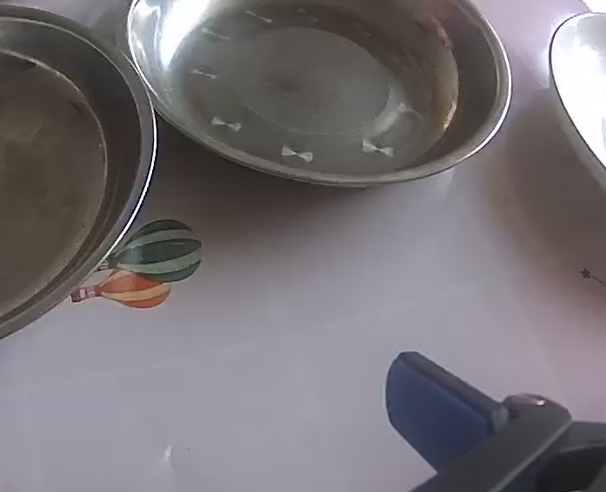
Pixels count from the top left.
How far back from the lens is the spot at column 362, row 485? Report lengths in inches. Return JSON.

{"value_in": 8.9}

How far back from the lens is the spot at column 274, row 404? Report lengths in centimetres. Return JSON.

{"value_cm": 23.9}

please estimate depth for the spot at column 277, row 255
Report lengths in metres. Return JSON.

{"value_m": 0.277}

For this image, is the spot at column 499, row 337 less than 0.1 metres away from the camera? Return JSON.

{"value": false}

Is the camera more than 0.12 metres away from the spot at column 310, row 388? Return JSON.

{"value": true}

